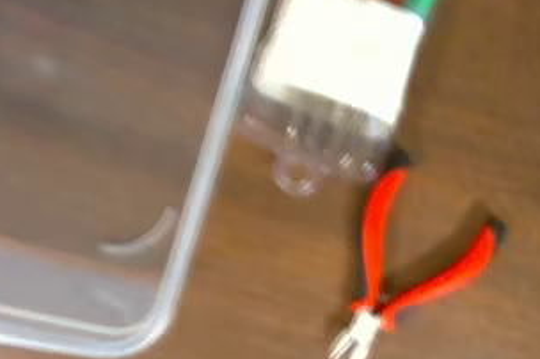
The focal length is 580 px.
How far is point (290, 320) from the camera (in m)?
0.29
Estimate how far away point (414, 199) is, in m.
0.30
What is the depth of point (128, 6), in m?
0.27
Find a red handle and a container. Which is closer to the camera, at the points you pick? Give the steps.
Red handle: at (464, 272), depth ~ 30.4 cm
Container: at (18, 66), depth ~ 26.2 cm
Compare the depths: 26.2 < 30.4
Answer: container
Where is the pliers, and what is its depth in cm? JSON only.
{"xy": [377, 310], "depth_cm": 30.0}
